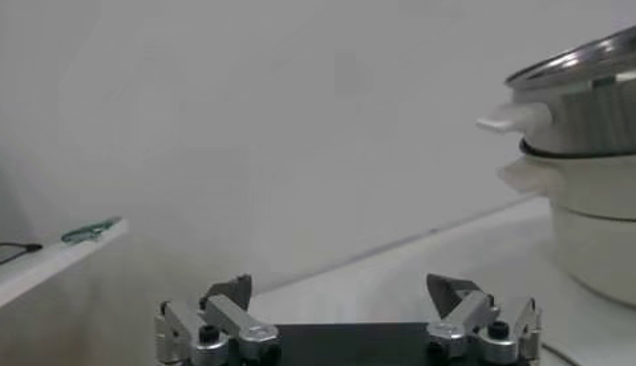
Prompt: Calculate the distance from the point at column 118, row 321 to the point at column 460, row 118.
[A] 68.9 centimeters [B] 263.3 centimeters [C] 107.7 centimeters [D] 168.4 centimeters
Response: [A] 68.9 centimeters

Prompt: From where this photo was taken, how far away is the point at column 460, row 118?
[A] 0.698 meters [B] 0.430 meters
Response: [A] 0.698 meters

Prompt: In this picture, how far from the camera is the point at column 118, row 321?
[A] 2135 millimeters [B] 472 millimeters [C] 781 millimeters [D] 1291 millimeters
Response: [C] 781 millimeters

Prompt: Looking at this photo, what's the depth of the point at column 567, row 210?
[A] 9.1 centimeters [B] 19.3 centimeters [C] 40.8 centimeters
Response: [C] 40.8 centimeters

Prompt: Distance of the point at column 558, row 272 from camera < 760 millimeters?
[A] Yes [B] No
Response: [A] Yes

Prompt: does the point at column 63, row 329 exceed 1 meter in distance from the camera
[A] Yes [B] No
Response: [B] No

